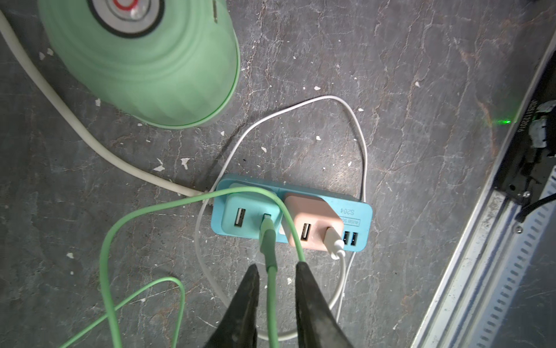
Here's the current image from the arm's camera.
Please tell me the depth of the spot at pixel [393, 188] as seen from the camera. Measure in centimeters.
23.5 cm
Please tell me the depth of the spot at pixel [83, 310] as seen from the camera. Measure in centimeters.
18.8 cm
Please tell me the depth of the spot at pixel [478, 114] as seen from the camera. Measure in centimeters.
24.7 cm
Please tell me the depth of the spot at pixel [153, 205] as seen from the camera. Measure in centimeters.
18.9 cm
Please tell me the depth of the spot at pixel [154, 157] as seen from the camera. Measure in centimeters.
18.6 cm
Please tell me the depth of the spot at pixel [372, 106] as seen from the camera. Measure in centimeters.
22.1 cm
